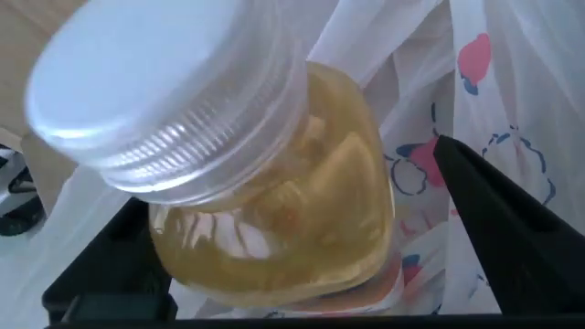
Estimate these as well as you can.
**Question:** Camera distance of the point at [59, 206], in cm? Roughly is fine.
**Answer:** 30

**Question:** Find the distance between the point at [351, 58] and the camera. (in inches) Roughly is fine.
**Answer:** 9

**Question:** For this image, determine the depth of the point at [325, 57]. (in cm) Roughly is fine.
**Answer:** 22

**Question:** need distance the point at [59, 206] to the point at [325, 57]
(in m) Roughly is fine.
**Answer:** 0.30

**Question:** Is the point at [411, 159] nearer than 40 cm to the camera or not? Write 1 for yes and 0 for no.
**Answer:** 1

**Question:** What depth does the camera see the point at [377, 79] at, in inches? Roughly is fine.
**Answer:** 9

